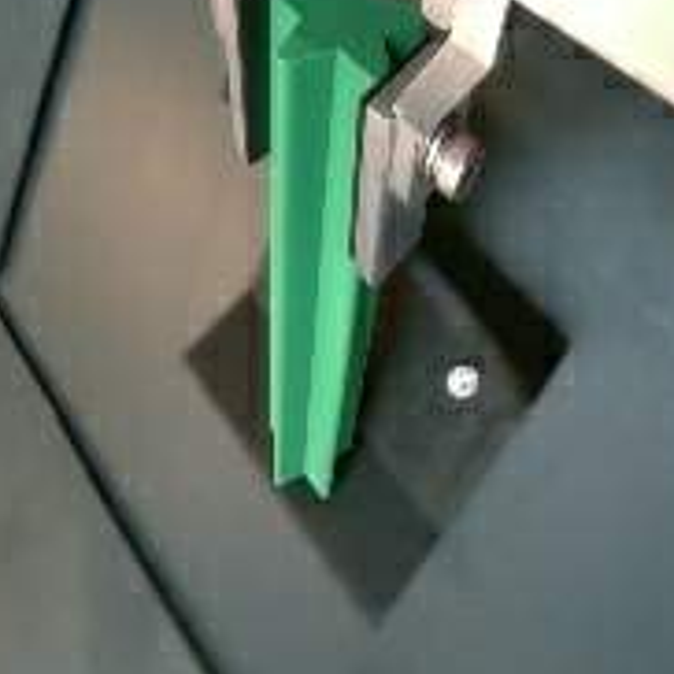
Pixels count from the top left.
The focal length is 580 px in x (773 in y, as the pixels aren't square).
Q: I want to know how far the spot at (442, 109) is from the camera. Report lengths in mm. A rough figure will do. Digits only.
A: 104
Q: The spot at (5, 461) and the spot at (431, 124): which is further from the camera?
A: spot at (5, 461)
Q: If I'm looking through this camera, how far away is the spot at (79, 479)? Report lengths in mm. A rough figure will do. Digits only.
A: 348
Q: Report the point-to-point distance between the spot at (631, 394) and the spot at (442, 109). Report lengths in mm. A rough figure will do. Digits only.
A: 142
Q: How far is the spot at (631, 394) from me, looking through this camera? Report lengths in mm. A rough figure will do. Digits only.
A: 210
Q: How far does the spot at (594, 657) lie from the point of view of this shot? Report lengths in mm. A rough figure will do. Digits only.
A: 227
